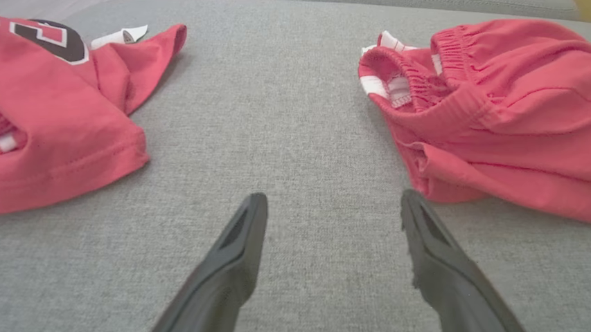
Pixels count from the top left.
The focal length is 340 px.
Query: What's the range from the camera to the garment seen at (534, 115)? In cm, please. Round it.
Result: About 15 centimetres from the camera.
Query: depth check: the surface at (138, 18) beyond the surface at (55, 286)?
Result: Yes.
Query: I want to know how far the surface at (55, 286) is from the garment seen at (534, 115). In cm, please. Round it.
Result: The distance is about 23 centimetres.
Query: Please tell me whether the surface at (551, 81) or the surface at (325, 8) is farther from the camera.
Result: That's the surface at (325, 8).
Query: In this picture, how far from the camera is the surface at (501, 25)? In cm, please. Round it.
Result: The surface at (501, 25) sits about 20 centimetres away.
Query: Please give distance of the surface at (138, 18) from the surface at (551, 81). In cm, please. Round it.
Result: 35 centimetres or so.
Query: Is the surface at (227, 5) nearer to the point the photo was taken from than the surface at (590, 250)?
Result: No.
